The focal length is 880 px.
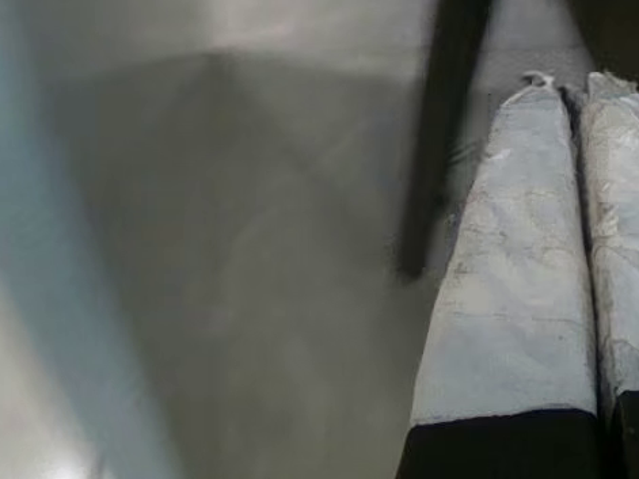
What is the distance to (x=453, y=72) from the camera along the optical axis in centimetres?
62.6

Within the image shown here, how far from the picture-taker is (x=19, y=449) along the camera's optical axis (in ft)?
2.69

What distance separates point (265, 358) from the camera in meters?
0.87

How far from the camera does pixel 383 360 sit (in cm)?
86.6

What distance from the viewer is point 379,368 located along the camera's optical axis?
86.0cm

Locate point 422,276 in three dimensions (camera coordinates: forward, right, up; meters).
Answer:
(0.902, 0.107, -0.037)

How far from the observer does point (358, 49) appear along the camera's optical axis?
1.10m

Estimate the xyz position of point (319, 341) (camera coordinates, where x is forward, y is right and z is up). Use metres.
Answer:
(0.876, 0.004, -0.097)

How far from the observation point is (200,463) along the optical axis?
81.7 centimetres

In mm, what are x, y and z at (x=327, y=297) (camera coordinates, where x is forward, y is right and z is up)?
(903, 12, -57)

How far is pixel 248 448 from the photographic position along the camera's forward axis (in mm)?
821

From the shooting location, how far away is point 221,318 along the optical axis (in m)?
0.89
